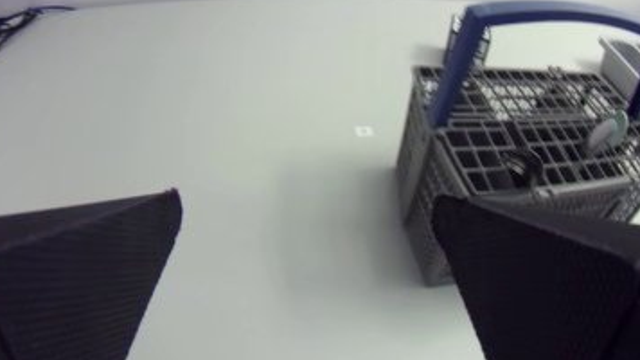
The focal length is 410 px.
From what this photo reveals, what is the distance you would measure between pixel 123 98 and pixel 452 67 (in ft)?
1.321

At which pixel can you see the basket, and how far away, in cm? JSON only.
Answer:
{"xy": [540, 166], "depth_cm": 25.2}

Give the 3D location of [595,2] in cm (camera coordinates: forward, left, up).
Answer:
(78.5, -70.9, 40.5)

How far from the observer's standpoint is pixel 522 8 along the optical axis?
0.214 meters

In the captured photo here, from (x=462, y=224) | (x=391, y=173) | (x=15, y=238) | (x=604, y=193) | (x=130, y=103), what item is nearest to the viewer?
(x=15, y=238)

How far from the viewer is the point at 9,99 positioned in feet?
1.466

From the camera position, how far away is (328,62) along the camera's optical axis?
543mm

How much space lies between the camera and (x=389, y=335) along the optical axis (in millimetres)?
297

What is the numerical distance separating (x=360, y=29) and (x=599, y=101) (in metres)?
0.398

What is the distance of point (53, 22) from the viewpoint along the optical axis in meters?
0.602

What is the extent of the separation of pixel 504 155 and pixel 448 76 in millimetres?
69

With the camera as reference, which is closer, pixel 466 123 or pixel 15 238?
pixel 15 238

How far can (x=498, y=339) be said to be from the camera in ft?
0.259

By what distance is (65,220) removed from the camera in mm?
63

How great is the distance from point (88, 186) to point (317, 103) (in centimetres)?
27.7

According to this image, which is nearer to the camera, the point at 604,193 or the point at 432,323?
the point at 604,193

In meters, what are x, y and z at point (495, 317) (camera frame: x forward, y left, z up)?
(0.081, -0.038, -0.032)

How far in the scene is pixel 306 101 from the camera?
0.481 m
